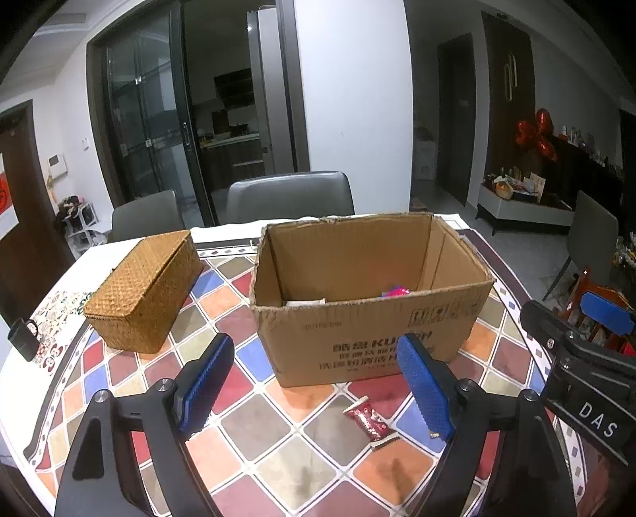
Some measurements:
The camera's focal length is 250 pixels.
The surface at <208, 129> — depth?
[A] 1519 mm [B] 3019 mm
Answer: B
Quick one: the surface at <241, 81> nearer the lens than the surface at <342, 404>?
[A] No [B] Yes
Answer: A
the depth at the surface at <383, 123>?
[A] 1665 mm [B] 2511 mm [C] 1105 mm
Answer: C
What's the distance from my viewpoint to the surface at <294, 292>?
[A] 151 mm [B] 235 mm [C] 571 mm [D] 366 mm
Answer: D
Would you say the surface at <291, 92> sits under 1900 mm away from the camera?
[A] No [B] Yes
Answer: B
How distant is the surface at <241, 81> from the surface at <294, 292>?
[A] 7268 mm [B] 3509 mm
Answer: B
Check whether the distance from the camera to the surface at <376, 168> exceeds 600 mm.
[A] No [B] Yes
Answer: B
